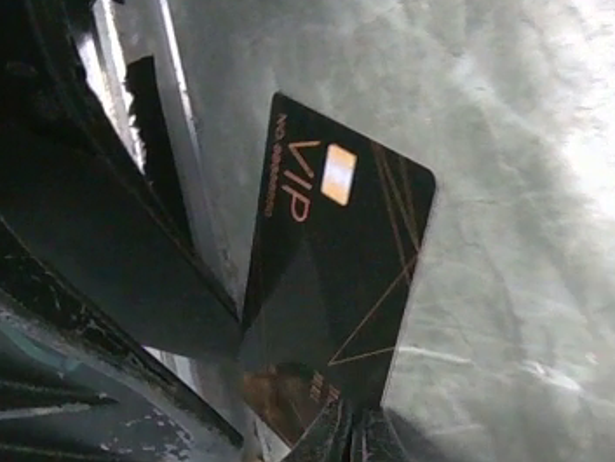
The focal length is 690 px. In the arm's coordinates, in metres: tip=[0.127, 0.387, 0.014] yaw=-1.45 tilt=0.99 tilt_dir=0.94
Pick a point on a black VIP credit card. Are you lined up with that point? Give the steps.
Black VIP credit card: at (344, 206)
Where the gripper would land if lowered vertically: (379, 405)
Offset right in the picture ≈ -0.010 m
Offset up in the picture ≈ 0.043 m
Picture right, in the arm's axes = (cos(yaw), sin(yaw)) = (cos(-1.45), sin(-1.45)) = (0.121, -0.993)
Picture up, in the arm's axes = (-sin(yaw), cos(yaw)) = (0.993, 0.121)
Move = offset right · picture right + offset up · picture up = -0.010 · (0.121, -0.993) + 0.043 · (0.993, 0.121) = (0.041, 0.015) m
Goal = tip + move = (0.127, 0.387) + (0.041, 0.015) = (0.168, 0.402) m
Distance to move = √(0.041² + 0.015²) = 0.044 m
Lined up (within 0.02 m)? 0.044 ≥ 0.02, so no
